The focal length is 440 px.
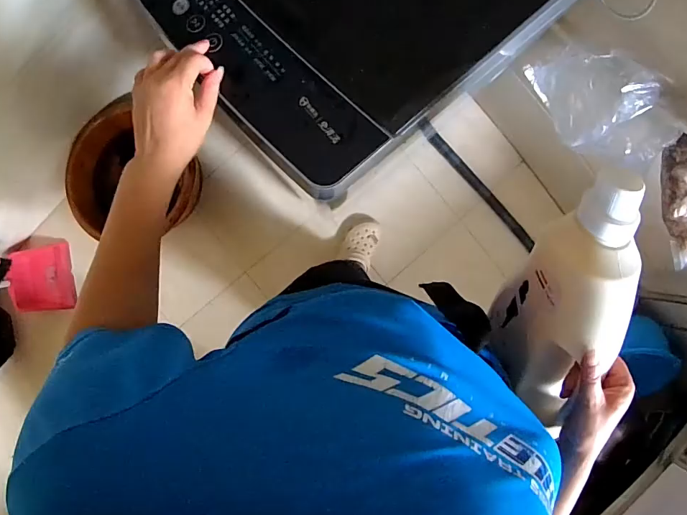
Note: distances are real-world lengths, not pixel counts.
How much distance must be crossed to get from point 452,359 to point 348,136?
0.236m

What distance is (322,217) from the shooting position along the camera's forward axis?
4.345ft

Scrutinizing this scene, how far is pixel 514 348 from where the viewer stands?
1.500ft

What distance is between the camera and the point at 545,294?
15.31 inches

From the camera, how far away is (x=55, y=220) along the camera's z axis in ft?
3.977

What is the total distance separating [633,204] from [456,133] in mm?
1056

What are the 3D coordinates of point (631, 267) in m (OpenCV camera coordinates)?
(0.258, 0.016, 0.335)

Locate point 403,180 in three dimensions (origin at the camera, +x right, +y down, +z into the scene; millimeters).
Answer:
(182, -232, 1319)

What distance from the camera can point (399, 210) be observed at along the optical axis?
1.307m

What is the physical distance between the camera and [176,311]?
1.359 meters

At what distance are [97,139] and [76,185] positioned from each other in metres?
0.165

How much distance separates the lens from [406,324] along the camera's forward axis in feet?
1.002

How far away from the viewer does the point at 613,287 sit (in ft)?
1.080

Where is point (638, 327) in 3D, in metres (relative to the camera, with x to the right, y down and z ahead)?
(0.947, 0.247, 1.180)

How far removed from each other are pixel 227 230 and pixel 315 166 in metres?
0.989

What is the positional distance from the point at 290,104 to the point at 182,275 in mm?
1049

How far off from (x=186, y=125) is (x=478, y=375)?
0.326m

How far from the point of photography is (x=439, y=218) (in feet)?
4.354
